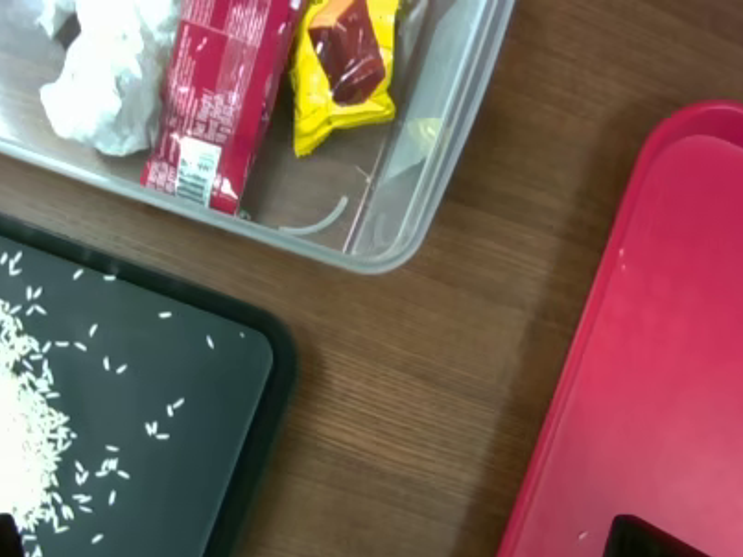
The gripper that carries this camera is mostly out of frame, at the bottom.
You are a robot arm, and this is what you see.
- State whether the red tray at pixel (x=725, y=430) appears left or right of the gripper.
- The answer is right.
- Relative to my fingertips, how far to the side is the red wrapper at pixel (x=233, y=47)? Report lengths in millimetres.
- Looks like 36 millimetres to the left.
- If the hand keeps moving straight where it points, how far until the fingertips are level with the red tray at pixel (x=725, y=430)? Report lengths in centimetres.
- Around 20.2 centimetres to go.
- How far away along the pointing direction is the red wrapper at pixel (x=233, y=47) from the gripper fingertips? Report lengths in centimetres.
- About 20.6 centimetres along the axis.
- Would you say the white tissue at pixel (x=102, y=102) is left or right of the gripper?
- Left, as far as I can tell.
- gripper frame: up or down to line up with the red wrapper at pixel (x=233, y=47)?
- To aim directly at the red wrapper at pixel (x=233, y=47), the end effector must shift, in its own frame, up.
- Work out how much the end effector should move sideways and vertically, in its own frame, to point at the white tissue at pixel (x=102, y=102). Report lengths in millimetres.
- The gripper should go 87 millimetres to the left and 50 millimetres up.
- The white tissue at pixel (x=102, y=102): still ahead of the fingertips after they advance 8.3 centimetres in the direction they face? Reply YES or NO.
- YES
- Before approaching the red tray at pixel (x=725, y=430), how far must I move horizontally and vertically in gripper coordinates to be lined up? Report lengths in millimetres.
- The in-plane displacement from the gripper axis to the red tray at pixel (x=725, y=430) amounts to 226 millimetres to the right and 121 millimetres down.
